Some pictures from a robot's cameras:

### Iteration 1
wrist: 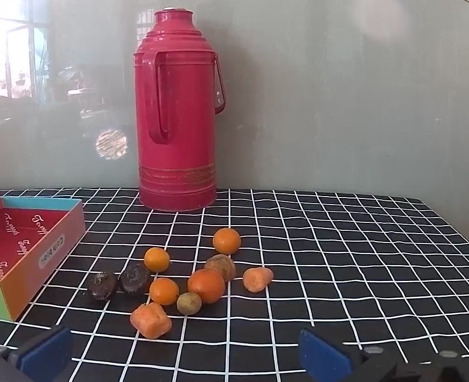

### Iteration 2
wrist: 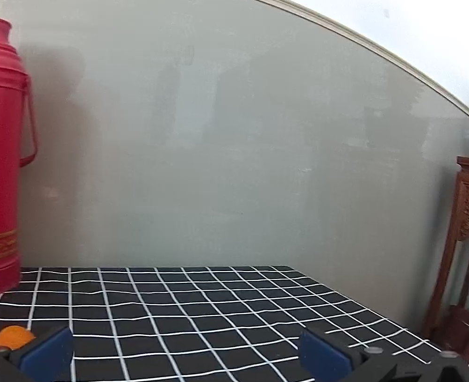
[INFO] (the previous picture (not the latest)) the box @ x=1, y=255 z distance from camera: 433 mm
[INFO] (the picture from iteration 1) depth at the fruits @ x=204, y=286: 364 mm
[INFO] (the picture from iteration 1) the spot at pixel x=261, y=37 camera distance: 667 mm
